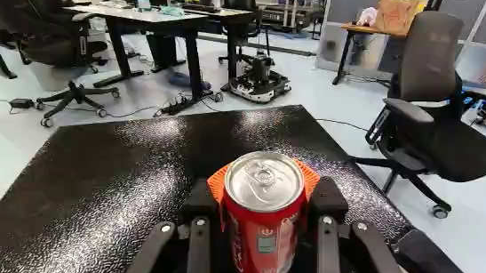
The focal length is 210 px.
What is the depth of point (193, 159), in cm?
31.0
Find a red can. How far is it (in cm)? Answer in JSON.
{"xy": [265, 198], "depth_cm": 13.4}
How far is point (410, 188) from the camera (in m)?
1.386
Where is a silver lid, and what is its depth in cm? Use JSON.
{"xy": [262, 180], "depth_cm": 14.4}
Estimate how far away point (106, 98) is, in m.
2.122
